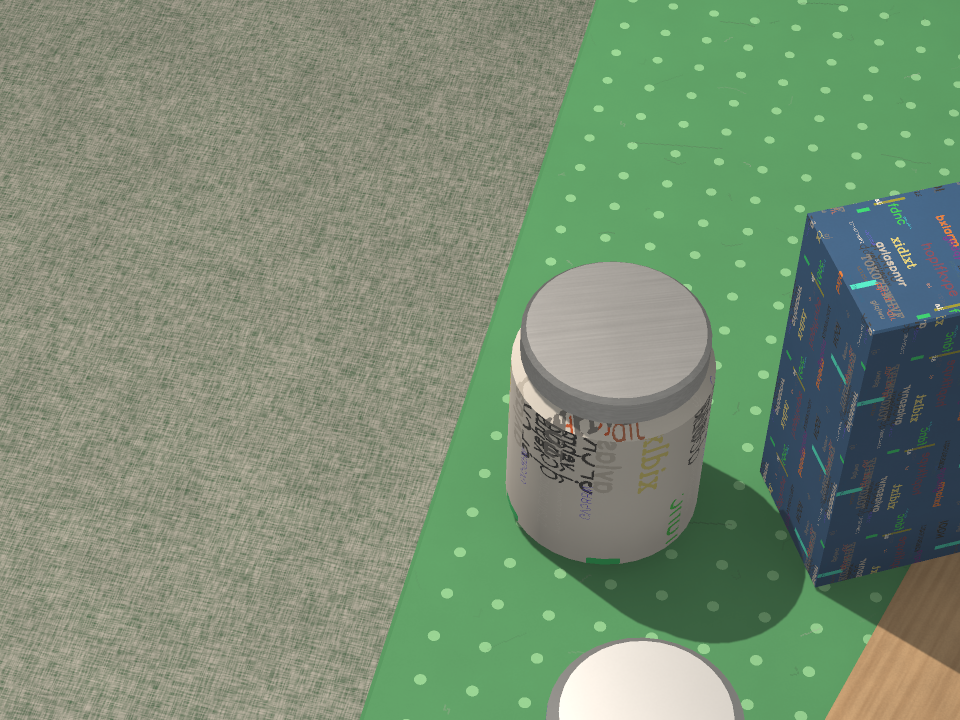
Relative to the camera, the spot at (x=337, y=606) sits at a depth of 196cm.
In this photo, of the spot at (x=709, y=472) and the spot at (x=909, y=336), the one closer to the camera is the spot at (x=909, y=336).
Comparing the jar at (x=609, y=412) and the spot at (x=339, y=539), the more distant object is the spot at (x=339, y=539).
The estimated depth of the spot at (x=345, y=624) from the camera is 194cm.
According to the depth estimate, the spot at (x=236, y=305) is 218cm from the camera.
